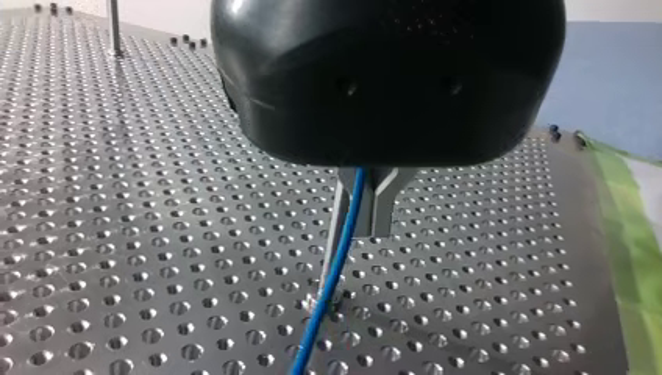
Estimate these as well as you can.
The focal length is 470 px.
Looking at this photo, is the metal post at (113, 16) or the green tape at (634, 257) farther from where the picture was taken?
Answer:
Of the two, the metal post at (113, 16) and the green tape at (634, 257), the farther is the metal post.
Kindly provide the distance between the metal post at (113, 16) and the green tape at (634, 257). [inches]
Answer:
A straight line from the metal post at (113, 16) to the green tape at (634, 257) would be 22.9 inches long.
